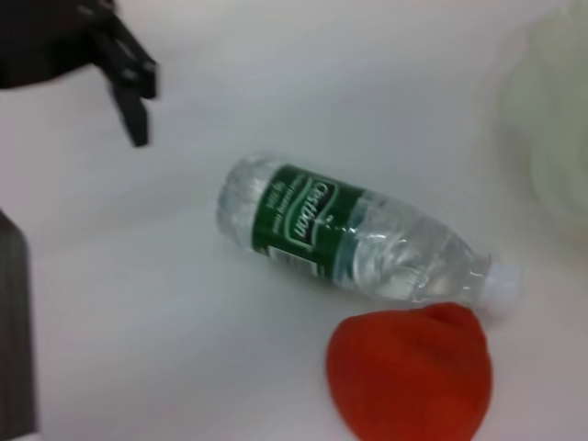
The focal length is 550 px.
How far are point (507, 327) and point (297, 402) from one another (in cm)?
13.0

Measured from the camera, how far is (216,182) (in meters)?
0.40

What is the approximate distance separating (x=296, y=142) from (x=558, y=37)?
0.19 meters

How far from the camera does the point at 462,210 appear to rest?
0.37m

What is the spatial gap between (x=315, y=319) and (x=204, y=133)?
171mm

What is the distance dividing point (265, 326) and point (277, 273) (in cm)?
3.6

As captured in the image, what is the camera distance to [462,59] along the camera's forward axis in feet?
1.40

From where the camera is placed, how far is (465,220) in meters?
0.36

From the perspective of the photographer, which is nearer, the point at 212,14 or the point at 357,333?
the point at 357,333

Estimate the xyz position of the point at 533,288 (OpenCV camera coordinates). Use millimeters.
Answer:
(140, 40, 337)

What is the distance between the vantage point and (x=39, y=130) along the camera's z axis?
0.44 metres

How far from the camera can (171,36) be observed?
477mm

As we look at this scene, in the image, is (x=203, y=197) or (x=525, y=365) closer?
(x=525, y=365)

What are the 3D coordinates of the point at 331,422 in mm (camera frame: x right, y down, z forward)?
(17, 113, 315)

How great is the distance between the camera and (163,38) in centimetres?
47.7

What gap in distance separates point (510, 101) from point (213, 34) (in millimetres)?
245

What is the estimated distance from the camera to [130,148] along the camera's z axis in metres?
0.42

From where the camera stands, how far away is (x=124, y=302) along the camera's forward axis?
1.196 ft

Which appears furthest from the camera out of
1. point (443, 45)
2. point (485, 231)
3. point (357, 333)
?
point (443, 45)

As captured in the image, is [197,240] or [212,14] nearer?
[197,240]

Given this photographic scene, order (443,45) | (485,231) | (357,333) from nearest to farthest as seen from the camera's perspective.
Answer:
(357,333) < (485,231) < (443,45)

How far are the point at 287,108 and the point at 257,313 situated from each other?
163 mm

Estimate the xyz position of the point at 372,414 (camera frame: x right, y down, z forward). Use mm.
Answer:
(36, 97, 280)
